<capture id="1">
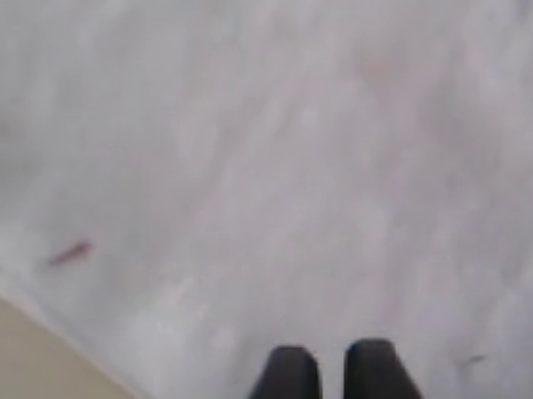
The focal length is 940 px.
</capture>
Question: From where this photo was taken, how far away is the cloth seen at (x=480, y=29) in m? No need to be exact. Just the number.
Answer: 0.15

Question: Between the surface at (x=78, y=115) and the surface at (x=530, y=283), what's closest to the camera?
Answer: surface at (x=530, y=283)

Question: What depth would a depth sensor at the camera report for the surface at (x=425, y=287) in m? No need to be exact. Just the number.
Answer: 0.15

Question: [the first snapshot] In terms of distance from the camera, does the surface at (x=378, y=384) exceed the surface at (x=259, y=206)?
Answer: nope

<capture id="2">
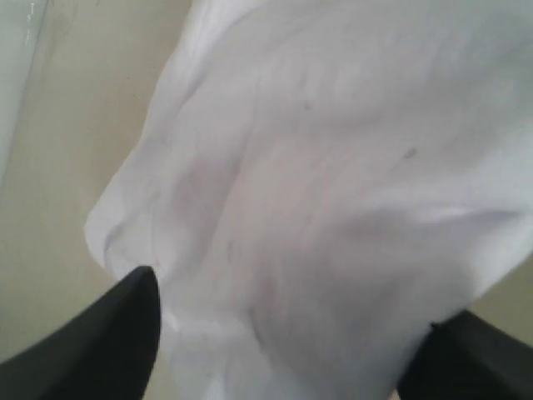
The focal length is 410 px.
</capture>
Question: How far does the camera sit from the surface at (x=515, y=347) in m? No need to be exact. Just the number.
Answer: 0.07

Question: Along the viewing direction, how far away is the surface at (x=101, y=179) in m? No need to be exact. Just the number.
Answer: 0.38

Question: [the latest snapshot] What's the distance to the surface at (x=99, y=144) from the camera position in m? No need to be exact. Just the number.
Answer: 0.40

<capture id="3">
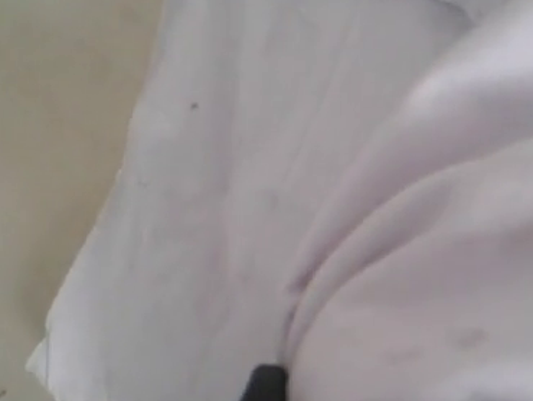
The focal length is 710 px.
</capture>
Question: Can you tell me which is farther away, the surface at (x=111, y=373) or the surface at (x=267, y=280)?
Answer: surface at (x=111, y=373)

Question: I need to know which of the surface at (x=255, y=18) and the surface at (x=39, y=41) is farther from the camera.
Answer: surface at (x=39, y=41)

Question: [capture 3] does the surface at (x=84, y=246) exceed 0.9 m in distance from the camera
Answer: nope

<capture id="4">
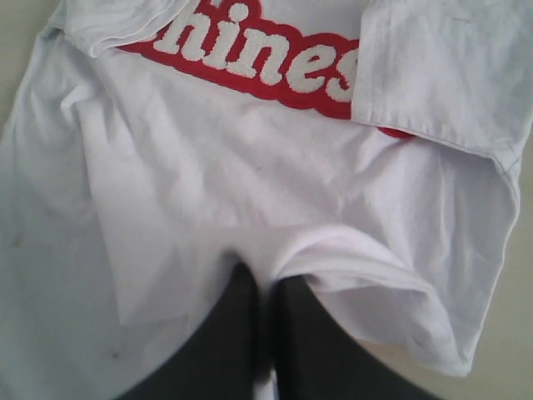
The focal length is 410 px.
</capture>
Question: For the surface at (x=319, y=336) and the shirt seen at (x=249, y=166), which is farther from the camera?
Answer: shirt seen at (x=249, y=166)

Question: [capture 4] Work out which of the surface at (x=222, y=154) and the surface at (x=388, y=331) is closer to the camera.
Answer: surface at (x=388, y=331)

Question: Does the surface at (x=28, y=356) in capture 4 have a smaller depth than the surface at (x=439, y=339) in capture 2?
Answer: nope

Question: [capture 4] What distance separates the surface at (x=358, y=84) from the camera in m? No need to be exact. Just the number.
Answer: 0.29

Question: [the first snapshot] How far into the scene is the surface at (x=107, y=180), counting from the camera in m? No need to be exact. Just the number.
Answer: 0.18

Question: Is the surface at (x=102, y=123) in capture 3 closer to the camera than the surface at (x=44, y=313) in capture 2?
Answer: yep

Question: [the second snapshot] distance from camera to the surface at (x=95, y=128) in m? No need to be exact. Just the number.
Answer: 0.41

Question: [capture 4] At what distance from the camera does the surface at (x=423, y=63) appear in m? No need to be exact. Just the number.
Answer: 0.28

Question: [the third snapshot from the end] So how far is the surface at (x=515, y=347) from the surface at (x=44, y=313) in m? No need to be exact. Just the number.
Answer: 0.48

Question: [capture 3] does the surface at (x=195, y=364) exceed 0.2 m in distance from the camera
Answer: yep

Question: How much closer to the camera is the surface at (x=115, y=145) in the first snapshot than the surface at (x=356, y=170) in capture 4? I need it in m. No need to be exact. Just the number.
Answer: 0.11

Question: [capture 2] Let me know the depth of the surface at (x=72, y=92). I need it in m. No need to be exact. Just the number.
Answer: 0.46

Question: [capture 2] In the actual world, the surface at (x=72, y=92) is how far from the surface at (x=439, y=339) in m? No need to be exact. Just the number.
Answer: 0.48

